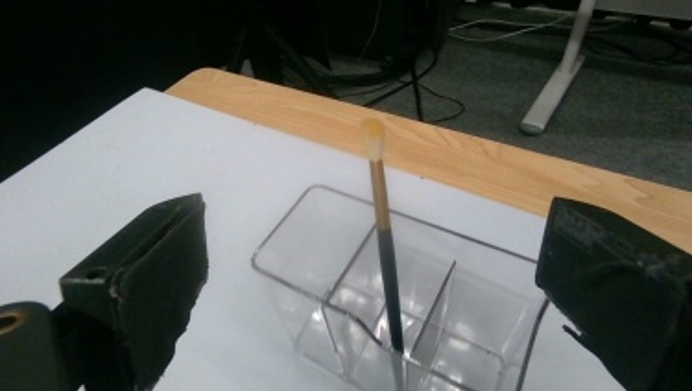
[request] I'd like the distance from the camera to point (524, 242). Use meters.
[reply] 0.304m
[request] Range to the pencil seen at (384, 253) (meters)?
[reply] 0.192m
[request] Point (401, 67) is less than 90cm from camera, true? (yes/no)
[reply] No
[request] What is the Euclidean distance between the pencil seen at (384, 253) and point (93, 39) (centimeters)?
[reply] 119.0cm
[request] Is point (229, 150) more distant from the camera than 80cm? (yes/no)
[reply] No
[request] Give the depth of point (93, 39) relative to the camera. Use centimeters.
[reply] 104.7cm
